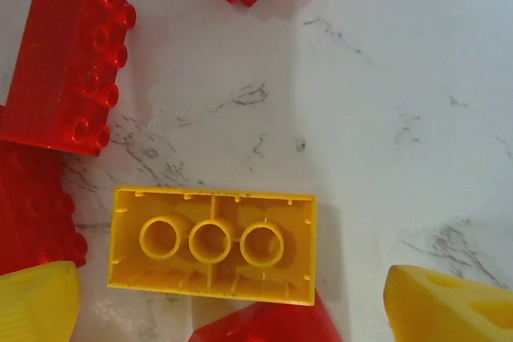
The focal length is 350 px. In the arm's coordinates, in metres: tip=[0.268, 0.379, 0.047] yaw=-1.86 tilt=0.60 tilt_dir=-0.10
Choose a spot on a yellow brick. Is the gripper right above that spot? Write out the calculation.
Yellow brick: at (214, 242)
Going straight down, the gripper lands at: (238, 272)
Error right in the image ≈ -0.008 m
Error up in the image ≈ 0.009 m
Image right, in the arm's axes = (cos(yaw), sin(yaw)) = (cos(-1.86), sin(-1.86)) = (-0.285, -0.958)
Image up, in the arm's axes = (-sin(yaw), cos(yaw)) = (0.958, -0.285)
Move = error right * image right + error up * image up = -0.008 * (-0.285, -0.958) + 0.009 * (0.958, -0.285) = (0.011, 0.005) m
New position = tip + move = (0.268, 0.379) + (0.011, 0.005) = (0.279, 0.384) m
Length of the move = sqrt(0.011^2 + 0.005^2) = 0.012 m
Lined up (within 0.02 m)? 0.012 < 0.02, so yes
